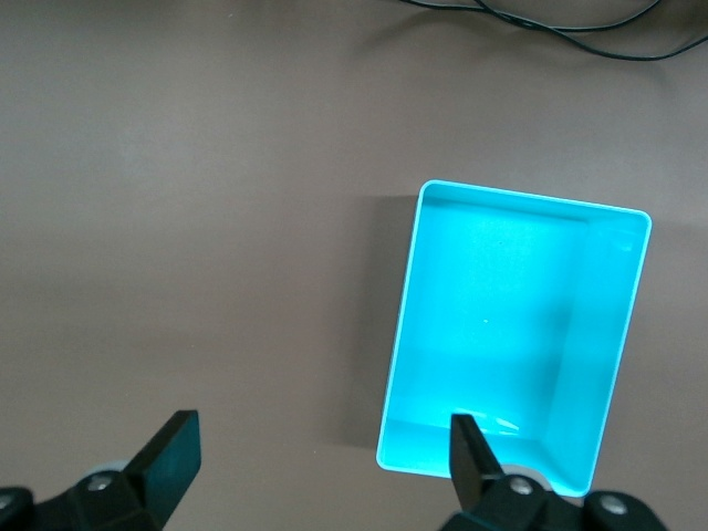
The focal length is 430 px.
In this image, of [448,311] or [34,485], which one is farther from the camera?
[34,485]

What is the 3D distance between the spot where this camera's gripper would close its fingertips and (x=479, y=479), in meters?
0.067

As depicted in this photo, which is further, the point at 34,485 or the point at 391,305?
the point at 34,485

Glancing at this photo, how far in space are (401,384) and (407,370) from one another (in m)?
0.022

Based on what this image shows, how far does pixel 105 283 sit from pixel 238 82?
314mm

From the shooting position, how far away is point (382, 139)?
0.534 metres

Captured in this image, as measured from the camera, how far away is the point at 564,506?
0.105 meters

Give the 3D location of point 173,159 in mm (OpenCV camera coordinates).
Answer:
(-234, -137, 542)

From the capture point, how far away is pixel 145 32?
0.526 metres

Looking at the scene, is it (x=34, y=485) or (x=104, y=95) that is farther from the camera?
(x=34, y=485)

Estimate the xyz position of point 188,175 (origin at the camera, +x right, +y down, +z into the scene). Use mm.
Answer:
(-215, -117, 544)

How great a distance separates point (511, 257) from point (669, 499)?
403 millimetres

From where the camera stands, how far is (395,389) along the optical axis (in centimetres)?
56.8

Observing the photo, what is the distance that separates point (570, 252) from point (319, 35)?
415 mm

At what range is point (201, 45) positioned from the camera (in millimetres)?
526

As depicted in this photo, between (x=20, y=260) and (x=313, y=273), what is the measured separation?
39.0cm

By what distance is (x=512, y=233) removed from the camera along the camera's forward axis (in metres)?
0.542

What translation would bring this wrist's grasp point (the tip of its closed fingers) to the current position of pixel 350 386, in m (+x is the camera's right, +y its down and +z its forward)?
(0.002, 0.100, 0.408)

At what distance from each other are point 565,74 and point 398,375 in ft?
1.416

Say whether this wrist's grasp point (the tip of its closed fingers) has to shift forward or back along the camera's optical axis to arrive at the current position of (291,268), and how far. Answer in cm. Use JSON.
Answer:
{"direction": "forward", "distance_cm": 39.1}

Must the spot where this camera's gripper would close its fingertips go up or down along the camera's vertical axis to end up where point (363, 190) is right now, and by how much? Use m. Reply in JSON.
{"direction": "up", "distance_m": 0.156}

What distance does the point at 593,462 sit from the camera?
0.461m

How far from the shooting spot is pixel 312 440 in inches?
22.89

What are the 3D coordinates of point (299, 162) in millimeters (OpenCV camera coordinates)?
(-72, -133, 540)

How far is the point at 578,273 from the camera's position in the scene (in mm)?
545
